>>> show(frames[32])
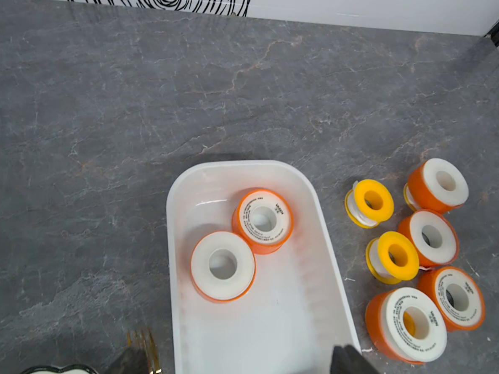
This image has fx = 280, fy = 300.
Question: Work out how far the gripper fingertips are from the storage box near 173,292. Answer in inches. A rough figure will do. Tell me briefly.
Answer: The gap is 6 inches.

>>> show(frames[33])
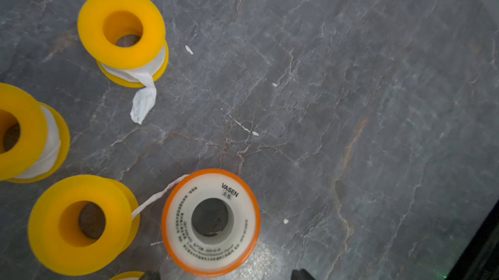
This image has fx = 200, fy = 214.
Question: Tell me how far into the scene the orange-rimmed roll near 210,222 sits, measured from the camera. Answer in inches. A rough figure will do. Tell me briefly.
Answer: I'd estimate 6 inches.

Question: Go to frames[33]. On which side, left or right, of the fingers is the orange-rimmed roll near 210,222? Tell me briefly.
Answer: Confirmed: left.

